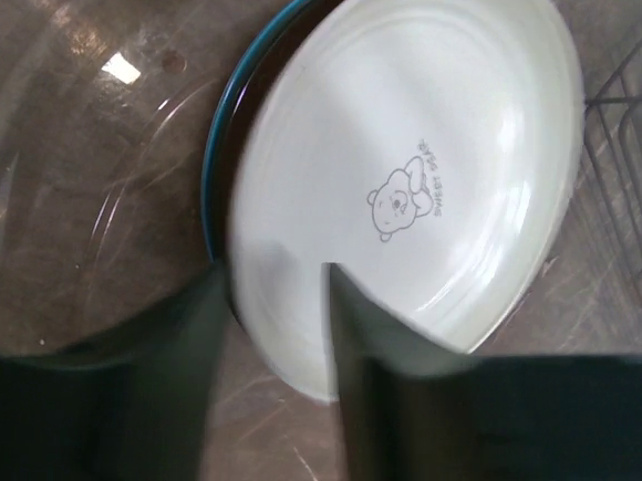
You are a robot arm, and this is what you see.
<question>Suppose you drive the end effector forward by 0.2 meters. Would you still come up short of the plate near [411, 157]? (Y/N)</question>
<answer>N</answer>
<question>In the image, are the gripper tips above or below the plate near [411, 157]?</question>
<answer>below</answer>
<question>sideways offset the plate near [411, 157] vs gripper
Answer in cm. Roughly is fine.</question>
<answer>right: 6 centimeters</answer>
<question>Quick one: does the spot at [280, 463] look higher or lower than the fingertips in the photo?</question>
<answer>lower</answer>
